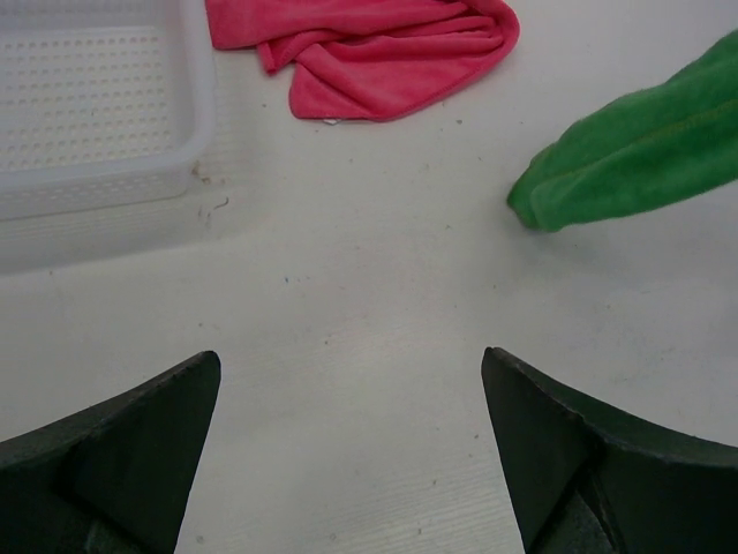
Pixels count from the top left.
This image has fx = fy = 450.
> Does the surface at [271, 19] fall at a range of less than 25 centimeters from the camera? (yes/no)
no
